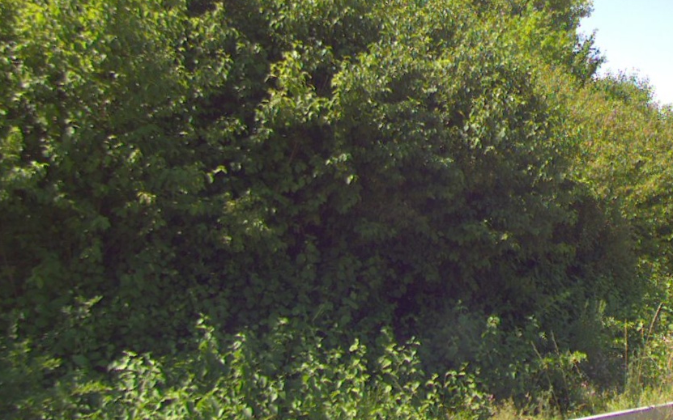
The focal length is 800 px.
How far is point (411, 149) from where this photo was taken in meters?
7.68

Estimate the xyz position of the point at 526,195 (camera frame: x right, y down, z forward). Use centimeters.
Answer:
(209, -16, 859)

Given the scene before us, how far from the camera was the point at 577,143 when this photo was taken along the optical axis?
11.3m

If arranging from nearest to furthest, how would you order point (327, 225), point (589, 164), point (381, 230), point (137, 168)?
1. point (137, 168)
2. point (381, 230)
3. point (327, 225)
4. point (589, 164)

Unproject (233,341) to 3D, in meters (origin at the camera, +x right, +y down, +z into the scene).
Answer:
(-0.79, 1.00, 6.52)

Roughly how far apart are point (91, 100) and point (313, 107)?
6.48ft

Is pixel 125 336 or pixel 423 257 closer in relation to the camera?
pixel 125 336

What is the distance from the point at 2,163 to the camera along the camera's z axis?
246 inches

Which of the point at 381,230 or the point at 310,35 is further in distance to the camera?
the point at 310,35

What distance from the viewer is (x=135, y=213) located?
7371 mm

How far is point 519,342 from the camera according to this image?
7875 mm

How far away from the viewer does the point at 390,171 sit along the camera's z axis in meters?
7.86

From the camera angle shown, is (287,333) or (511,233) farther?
(511,233)

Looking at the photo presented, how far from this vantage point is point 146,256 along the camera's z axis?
6851mm

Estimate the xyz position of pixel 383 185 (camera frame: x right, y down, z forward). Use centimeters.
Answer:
(48, -23, 800)

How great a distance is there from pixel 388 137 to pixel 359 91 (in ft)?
2.37

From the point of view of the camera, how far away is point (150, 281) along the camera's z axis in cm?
716

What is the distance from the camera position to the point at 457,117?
888 centimetres

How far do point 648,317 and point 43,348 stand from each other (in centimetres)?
668

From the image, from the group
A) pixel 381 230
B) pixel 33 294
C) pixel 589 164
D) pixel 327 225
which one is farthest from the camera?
pixel 589 164

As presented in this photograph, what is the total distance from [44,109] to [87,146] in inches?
16.9

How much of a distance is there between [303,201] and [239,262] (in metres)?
0.88

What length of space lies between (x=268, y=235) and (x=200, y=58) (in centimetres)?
165
